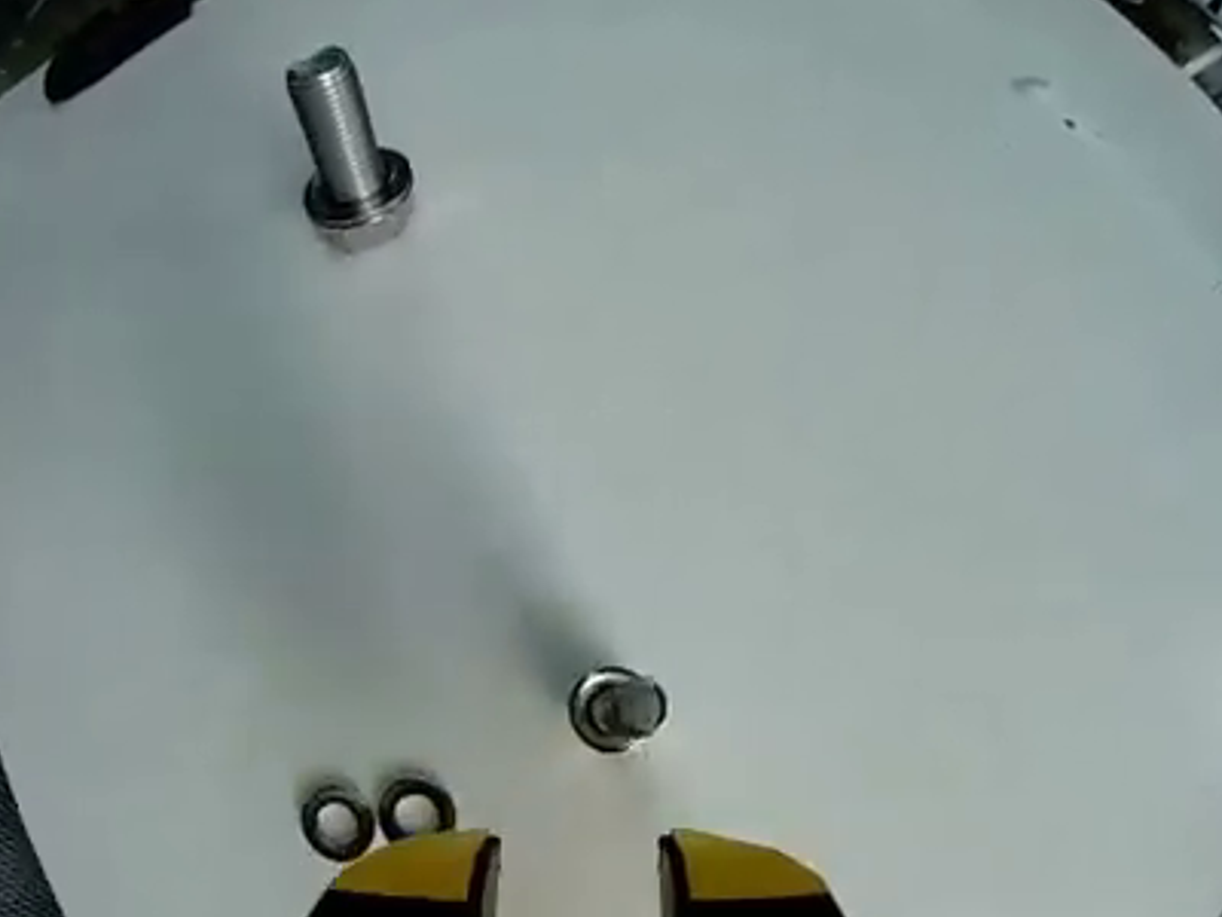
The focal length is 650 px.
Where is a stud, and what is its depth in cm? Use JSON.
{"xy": [615, 710], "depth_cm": 14.4}
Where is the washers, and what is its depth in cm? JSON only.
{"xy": [380, 814], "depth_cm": 14.3}
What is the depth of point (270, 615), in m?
0.157
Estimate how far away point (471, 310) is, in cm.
18.0
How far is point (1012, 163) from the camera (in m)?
0.208
